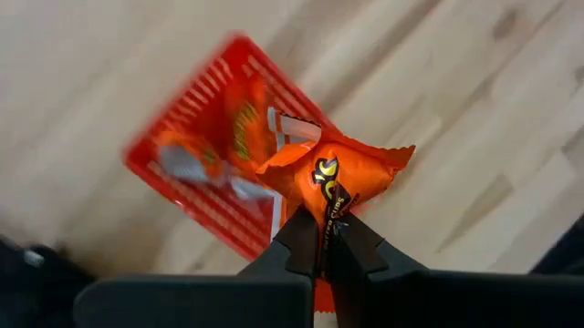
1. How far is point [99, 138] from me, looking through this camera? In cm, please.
23.1 centimetres
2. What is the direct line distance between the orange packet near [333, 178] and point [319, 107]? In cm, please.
18.3 centimetres
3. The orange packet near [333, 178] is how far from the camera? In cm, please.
9.0 centimetres
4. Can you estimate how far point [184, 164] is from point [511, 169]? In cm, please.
34.1 centimetres
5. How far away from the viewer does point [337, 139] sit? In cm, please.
9.8 centimetres
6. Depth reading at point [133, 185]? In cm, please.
24.3 centimetres
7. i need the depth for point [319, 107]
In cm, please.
26.4 centimetres
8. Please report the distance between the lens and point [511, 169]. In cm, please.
32.6 centimetres
